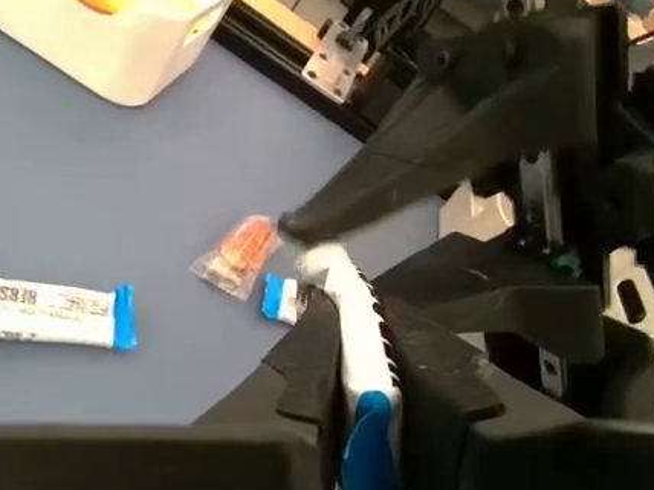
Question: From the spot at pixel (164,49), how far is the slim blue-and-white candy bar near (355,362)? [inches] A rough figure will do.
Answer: Around 12 inches.

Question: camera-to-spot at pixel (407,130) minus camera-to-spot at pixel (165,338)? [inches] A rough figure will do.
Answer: Around -5 inches.

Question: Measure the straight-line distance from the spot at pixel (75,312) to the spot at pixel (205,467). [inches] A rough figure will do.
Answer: Around 9 inches.

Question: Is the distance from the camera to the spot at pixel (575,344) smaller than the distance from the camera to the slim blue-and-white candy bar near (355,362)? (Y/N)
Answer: N.

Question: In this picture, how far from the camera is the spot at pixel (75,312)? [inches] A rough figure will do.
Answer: Around 9 inches.

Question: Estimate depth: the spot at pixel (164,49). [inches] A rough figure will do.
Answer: Around 12 inches.

